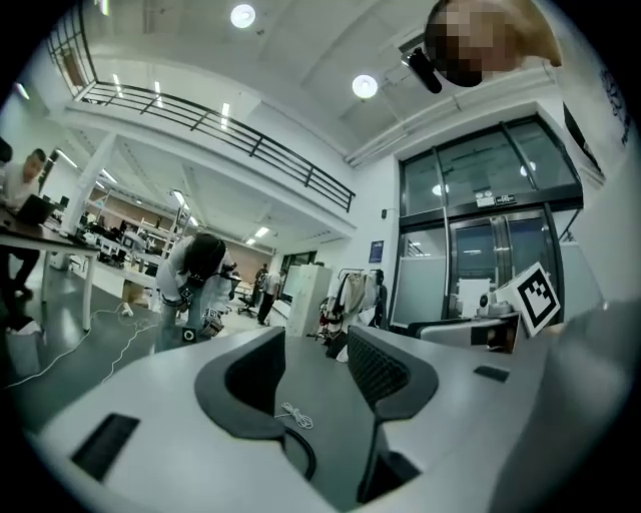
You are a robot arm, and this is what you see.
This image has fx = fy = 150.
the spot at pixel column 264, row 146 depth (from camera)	2.51 m
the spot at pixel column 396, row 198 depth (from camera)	2.88 m
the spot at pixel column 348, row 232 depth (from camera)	3.41 m
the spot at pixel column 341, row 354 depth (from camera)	2.00 m
